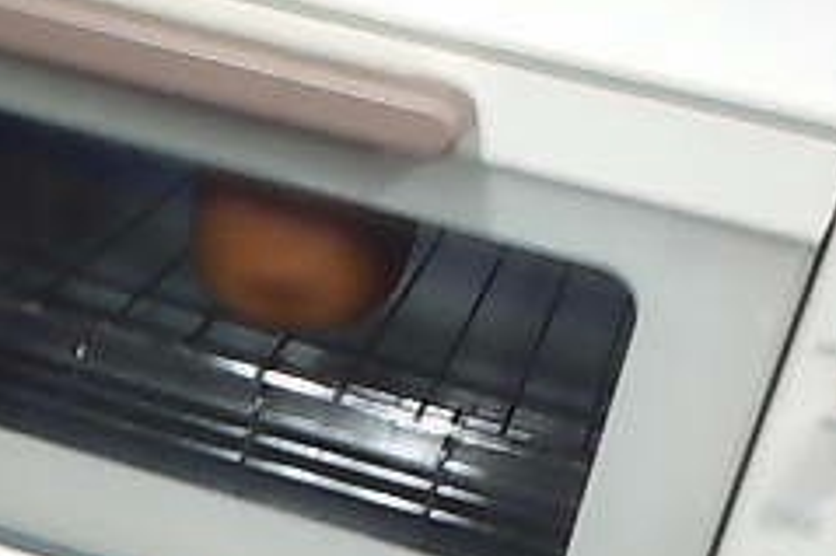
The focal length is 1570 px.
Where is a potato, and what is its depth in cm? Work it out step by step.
Pixel: (292, 257)
Edges: (195, 237), (392, 285)
Size in the image = sqrt((392 - 195)^2 + (285 - 237)^2) = 203 px
Actual size ≈ 4.9 cm
Distance = focal length * actual size / size in the image = 1570 * 4.9 / 203 = 37.9 cm
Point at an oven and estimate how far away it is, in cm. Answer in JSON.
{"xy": [208, 529], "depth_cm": 41.7}
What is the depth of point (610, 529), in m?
0.384
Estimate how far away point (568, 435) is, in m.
0.377
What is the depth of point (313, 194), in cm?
36.5
